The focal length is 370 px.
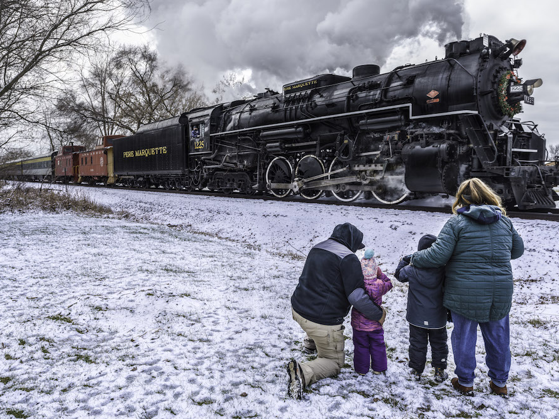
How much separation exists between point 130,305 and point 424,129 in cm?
728

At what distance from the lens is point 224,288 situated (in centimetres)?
495

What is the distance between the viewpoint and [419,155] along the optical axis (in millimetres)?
8196

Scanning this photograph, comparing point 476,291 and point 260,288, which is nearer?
point 476,291

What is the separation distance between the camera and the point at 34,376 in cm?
279

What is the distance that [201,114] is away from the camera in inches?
623

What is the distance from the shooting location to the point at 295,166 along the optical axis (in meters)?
12.0

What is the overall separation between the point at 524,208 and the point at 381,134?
360cm

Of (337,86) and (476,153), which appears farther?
(337,86)

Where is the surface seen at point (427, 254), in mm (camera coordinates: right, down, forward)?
(1104, 333, 2785)

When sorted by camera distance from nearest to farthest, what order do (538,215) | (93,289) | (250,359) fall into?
(250,359) → (93,289) → (538,215)

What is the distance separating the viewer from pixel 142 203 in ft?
46.9

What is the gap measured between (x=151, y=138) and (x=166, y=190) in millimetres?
2828

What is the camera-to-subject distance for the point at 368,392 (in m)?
2.78

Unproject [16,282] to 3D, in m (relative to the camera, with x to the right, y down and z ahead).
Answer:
(-3.27, 0.91, 4.66)

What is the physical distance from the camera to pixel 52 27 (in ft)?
24.9

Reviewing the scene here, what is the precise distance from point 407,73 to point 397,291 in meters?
6.25

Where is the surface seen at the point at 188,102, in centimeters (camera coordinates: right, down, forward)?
(-810, -950, 3328)

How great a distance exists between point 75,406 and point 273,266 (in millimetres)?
4025

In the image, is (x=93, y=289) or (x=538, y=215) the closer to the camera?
(x=93, y=289)

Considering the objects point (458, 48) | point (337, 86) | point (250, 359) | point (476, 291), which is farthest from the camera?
point (337, 86)

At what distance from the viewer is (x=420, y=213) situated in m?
8.20

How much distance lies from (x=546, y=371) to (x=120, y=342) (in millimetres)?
3611
